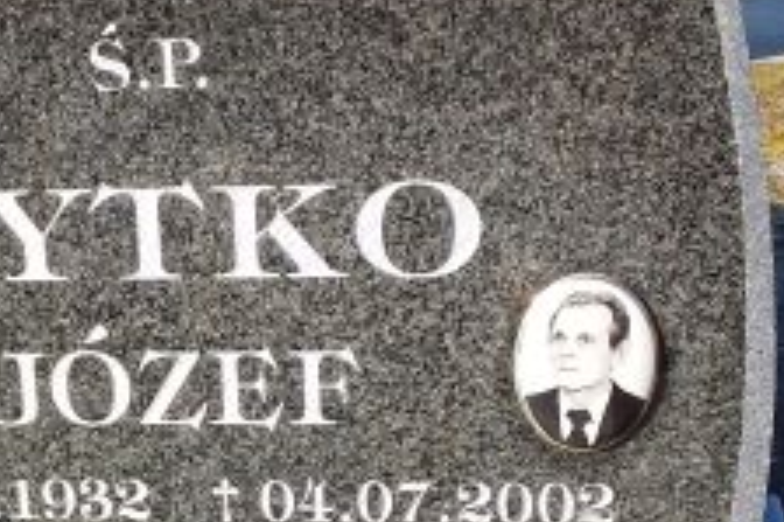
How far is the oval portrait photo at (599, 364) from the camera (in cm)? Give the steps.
Endpoints: (586, 275), (586, 451)
Real size: about 10.7 cm
Size in pixels = 451 - 275 = 176 px
Focal length: about 1810 px
Depth = focal length * real size / size in pixels = 1810 * 10.7 / 176 = 110.0 cm
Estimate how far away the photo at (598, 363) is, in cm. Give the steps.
Endpoints: (586, 275), (586, 451)
Real size: about 10.6 cm
Size in pixels = 451 - 275 = 176 px
Depth = focal length * real size / size in pixels = 1810 * 10.6 / 176 = 109.0 cm
